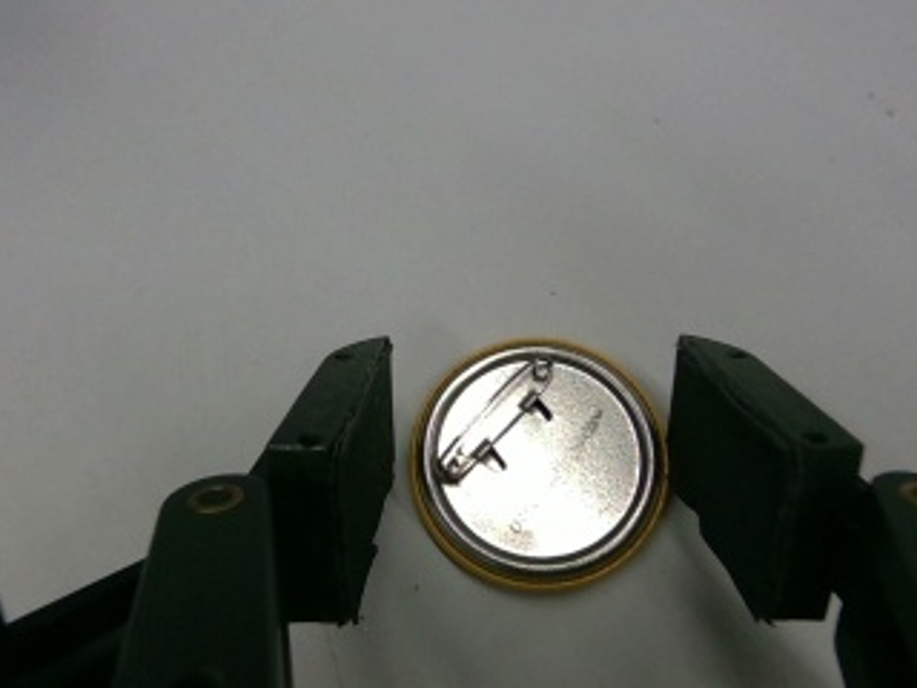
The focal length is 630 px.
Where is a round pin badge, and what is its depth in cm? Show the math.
Pixel: (537, 454)
Opposite edges: (411, 465), (666, 465)
Apparent span = 666 - 411 = 255 px
Real span ≈ 4.3 cm
Distance from the camera = focal length × real span / apparent span = 630 × 4.3 / 255 = 10.6 cm
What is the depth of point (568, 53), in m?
0.16
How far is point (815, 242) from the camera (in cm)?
12.8
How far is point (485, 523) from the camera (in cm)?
10.2
